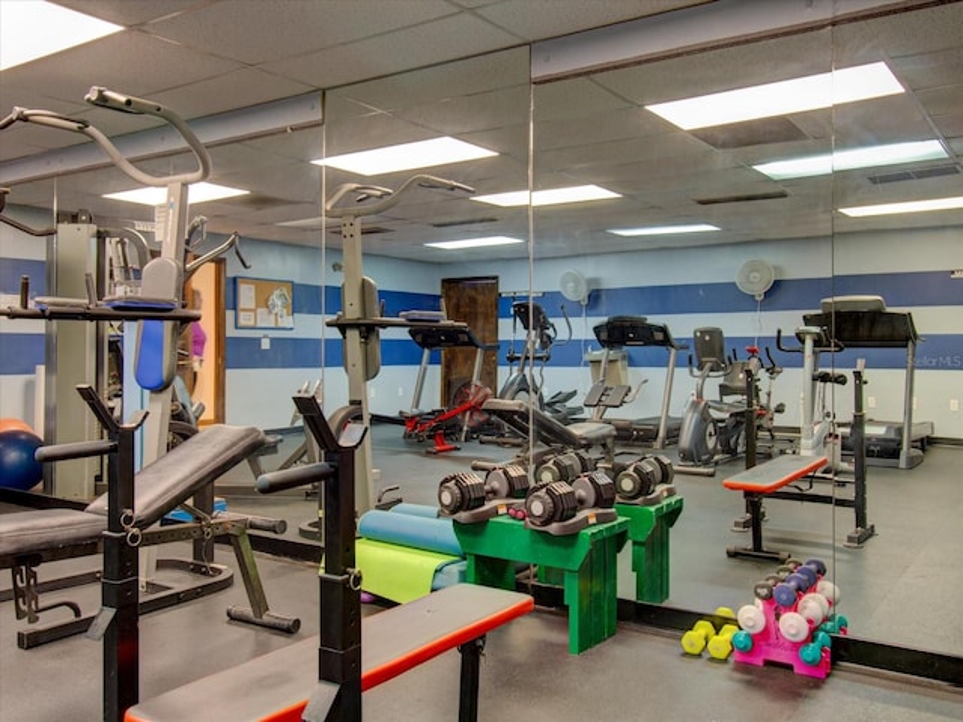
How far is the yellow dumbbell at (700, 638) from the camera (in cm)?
310.4
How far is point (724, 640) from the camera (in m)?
3.031
